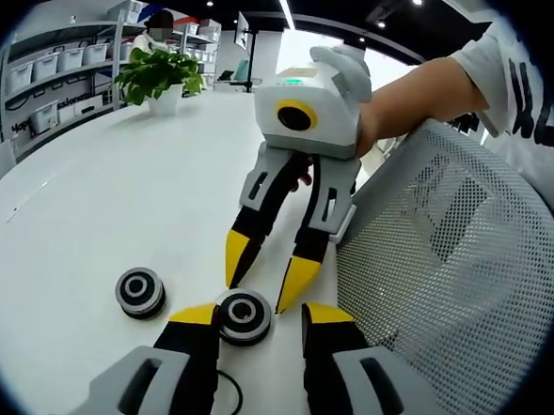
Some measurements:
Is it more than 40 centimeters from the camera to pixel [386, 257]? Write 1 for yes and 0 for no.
0
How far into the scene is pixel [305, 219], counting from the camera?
14.8 centimeters
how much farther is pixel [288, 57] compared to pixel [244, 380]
406.7 centimeters
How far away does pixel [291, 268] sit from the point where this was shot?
13.8 centimeters
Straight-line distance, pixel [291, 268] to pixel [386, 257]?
11.3 centimeters
